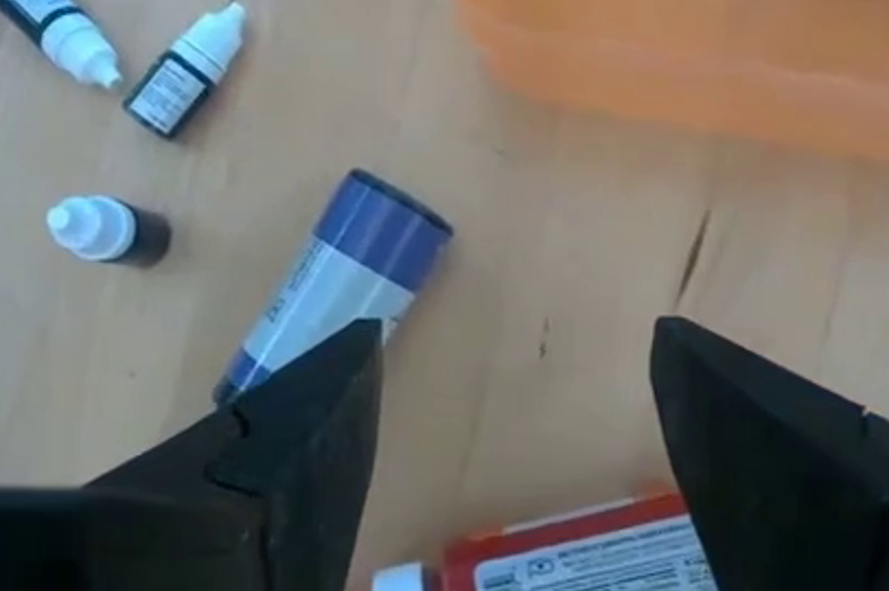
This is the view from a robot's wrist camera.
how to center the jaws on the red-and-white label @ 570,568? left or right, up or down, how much right: 2 centimetres / down: 8 centimetres
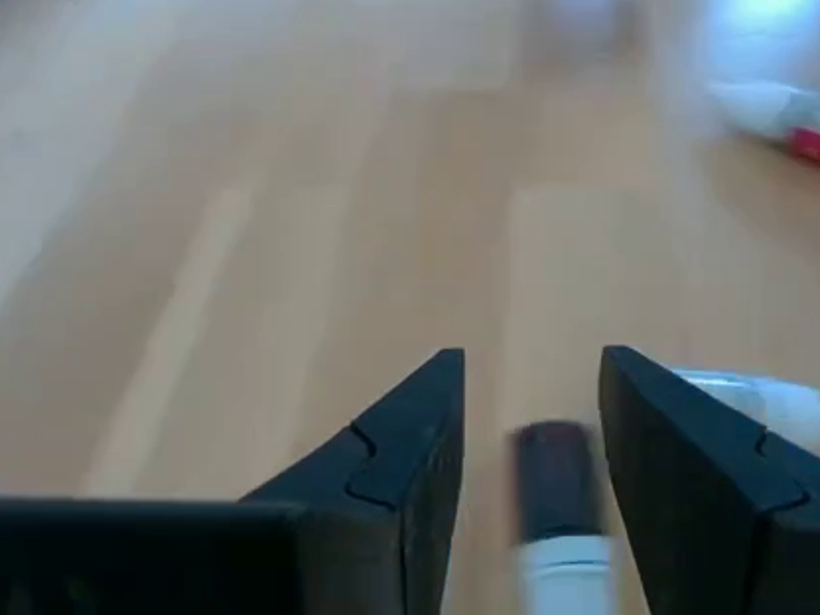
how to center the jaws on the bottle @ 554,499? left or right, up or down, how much right: 1 centimetre / down: 3 centimetres
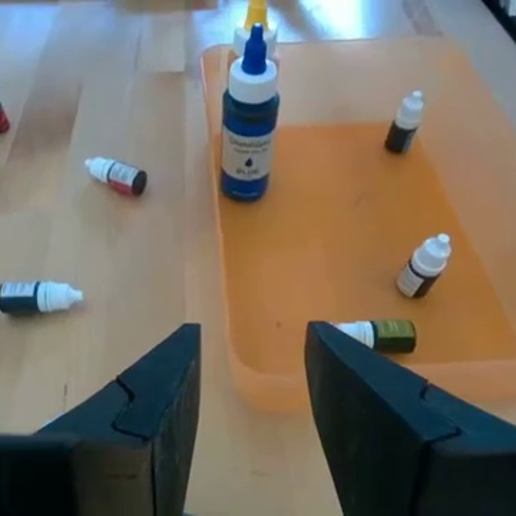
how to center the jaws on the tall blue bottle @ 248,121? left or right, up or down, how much right: 2 centimetres / up: 4 centimetres
